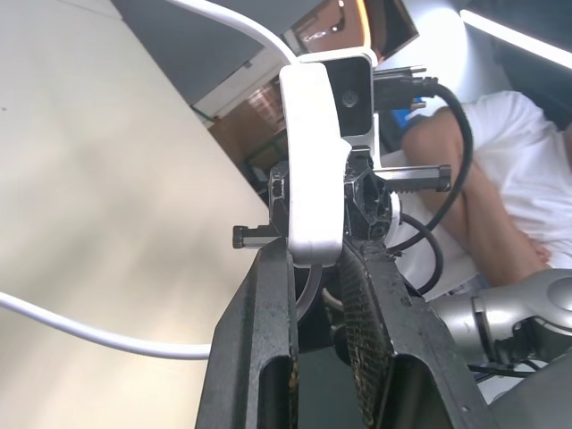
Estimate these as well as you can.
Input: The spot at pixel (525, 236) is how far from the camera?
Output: 0.777 m or so.
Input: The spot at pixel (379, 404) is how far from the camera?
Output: 0.066 m or so.
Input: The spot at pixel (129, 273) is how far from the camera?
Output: 0.267 m or so.
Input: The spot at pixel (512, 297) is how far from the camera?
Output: 0.295 m or so.
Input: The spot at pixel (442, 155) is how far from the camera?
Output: 0.817 m or so.
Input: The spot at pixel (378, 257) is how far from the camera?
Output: 0.080 m or so.
